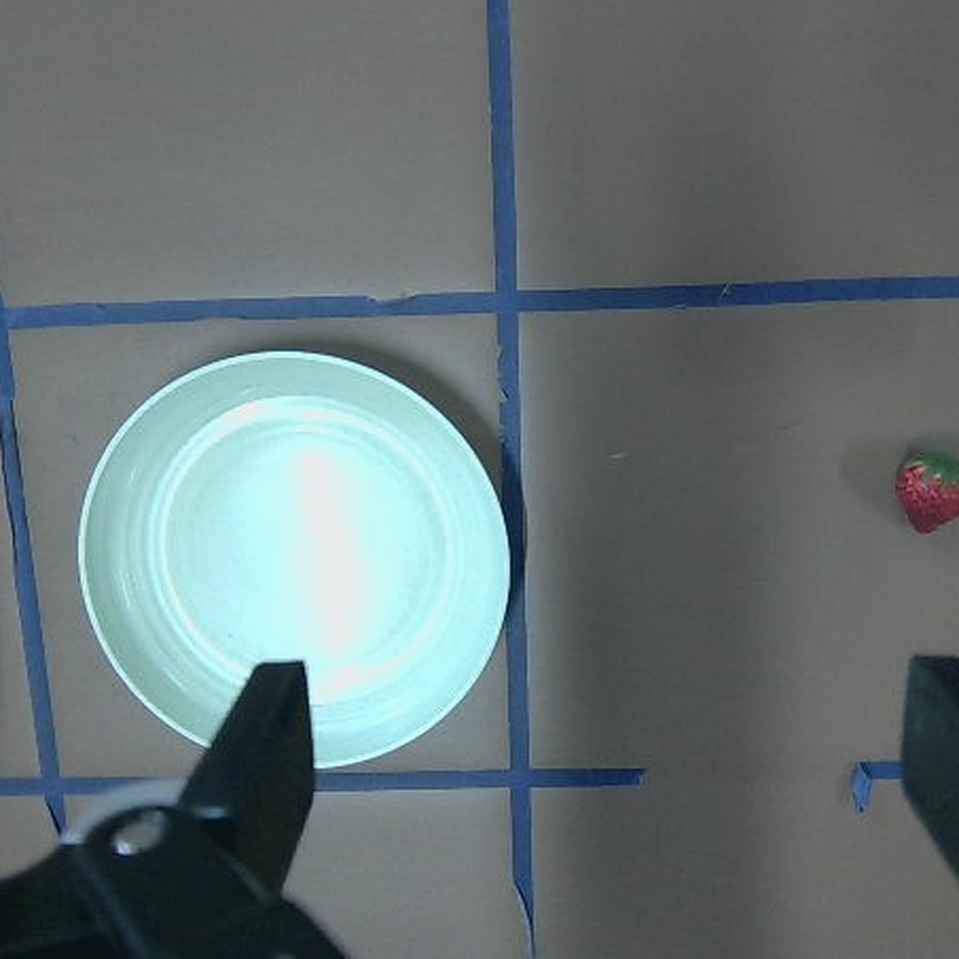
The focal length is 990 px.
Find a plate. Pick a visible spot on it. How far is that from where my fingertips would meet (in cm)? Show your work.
Where the fingertips would meet: at (605, 687), depth ≈ 15.9 cm
Plate: at (288, 509), depth ≈ 46.5 cm
Forward = object depth − fingertip depth = 46.5 − 15.9 = 30.6 cm
Right of the fingertips ≈ -12.6 cm
Down from the fingertips ≈ -0.9 cm
Total distance = √(forward² + right² + down²) = √(30.6² + (-12.6)² + (-0.9)²) = 33.1 cm
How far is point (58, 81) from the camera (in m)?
0.432
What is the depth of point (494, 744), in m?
0.492
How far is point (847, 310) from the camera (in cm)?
44.7
